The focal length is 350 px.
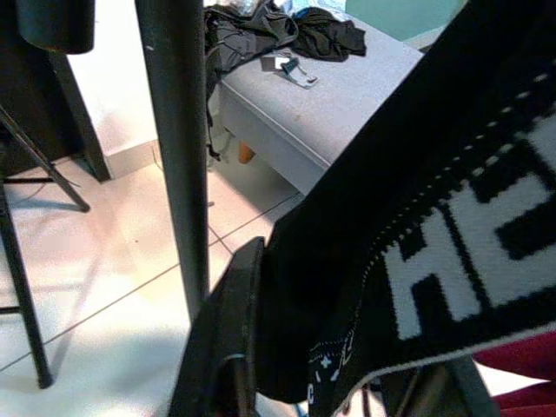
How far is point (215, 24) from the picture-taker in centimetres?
74.5

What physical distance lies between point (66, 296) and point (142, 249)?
0.182m

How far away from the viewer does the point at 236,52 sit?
721 mm

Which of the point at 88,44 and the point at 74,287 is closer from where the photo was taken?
the point at 88,44

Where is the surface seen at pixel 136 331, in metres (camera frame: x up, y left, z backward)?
(-0.275, 0.290, -0.720)

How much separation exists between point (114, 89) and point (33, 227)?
383 millimetres

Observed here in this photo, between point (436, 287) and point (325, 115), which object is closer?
point (436, 287)

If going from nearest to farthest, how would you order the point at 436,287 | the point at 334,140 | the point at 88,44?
the point at 436,287 < the point at 88,44 < the point at 334,140

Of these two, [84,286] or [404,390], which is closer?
[404,390]

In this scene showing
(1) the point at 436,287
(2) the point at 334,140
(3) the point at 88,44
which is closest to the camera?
(1) the point at 436,287

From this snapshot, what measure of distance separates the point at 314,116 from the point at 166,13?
2.022ft

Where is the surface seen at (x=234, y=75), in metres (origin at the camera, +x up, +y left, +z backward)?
(0.265, 0.089, -0.740)

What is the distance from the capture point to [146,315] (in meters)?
0.742

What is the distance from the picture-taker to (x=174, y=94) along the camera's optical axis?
89 mm

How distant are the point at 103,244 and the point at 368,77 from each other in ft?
2.373

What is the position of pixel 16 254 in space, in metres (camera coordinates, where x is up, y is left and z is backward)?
(-0.091, 0.424, -0.565)

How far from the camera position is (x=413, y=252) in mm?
63

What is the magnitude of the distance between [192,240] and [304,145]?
0.565 metres

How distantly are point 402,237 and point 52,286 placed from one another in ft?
2.867

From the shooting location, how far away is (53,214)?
0.852m

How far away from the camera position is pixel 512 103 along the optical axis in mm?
63

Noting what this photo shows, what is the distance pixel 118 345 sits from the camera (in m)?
0.699

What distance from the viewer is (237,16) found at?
74.9 centimetres
